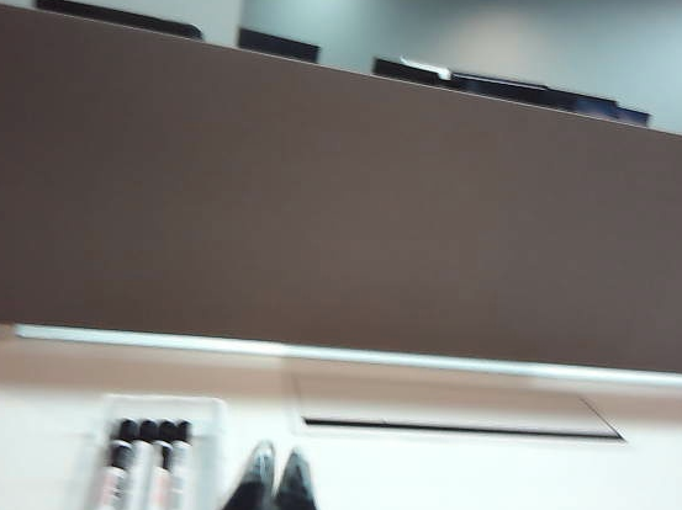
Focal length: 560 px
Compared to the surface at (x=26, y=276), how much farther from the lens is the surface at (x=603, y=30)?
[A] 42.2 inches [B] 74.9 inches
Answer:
[B] 74.9 inches
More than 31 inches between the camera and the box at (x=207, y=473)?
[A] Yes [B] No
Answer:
[B] No
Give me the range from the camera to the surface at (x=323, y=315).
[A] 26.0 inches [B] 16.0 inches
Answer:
[A] 26.0 inches
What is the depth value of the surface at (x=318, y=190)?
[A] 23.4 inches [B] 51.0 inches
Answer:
[A] 23.4 inches
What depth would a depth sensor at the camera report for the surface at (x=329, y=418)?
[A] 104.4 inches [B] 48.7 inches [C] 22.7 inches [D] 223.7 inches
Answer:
[C] 22.7 inches
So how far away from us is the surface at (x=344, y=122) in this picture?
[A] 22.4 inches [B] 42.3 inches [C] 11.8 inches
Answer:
[A] 22.4 inches
